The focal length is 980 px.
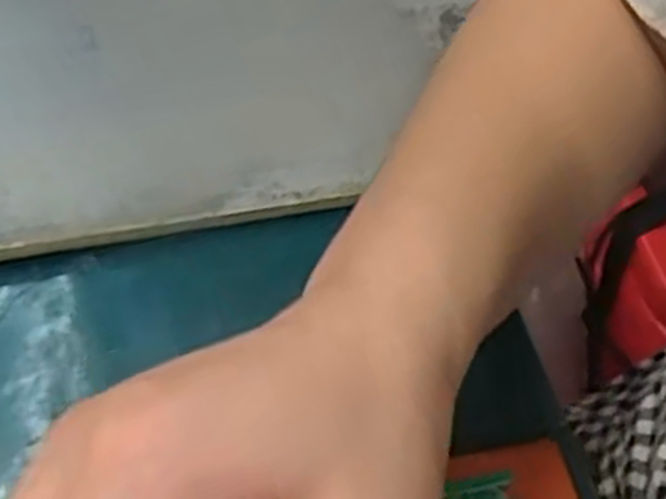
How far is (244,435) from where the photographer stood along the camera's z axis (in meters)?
0.192

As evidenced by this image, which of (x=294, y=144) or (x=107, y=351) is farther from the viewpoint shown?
(x=294, y=144)

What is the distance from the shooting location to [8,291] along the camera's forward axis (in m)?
0.395

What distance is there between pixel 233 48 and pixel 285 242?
0.113 metres

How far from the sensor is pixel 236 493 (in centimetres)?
18.8

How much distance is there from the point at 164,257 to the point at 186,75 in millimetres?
96

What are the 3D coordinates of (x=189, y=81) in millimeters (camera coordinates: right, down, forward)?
(-66, -77, 447)

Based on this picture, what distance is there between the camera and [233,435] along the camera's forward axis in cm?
19.1

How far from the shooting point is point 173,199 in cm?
40.5

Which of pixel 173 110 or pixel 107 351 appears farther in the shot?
pixel 173 110

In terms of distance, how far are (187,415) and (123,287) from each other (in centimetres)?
21.3

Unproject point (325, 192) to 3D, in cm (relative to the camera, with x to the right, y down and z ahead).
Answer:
(-0.3, -2.4, 41.2)

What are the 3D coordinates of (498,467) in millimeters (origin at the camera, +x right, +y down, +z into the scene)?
(53, 70, 322)

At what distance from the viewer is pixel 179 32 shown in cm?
46.8

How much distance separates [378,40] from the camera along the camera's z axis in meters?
0.468

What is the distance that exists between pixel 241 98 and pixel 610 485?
0.224 m

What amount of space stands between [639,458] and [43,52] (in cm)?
30.8

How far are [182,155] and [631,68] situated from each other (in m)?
0.189

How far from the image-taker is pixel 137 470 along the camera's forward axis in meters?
0.183

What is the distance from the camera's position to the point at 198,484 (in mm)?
185
